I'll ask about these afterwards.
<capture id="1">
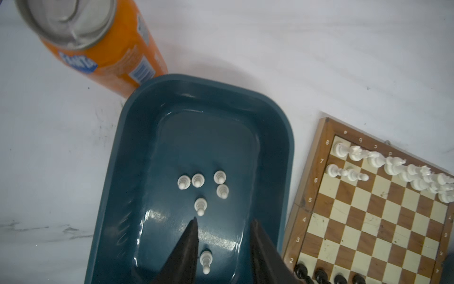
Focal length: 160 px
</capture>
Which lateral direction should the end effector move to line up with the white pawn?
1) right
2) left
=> 1)
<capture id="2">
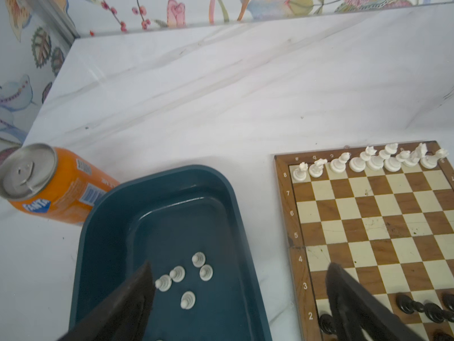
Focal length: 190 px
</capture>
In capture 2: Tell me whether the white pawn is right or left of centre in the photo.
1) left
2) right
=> 2)
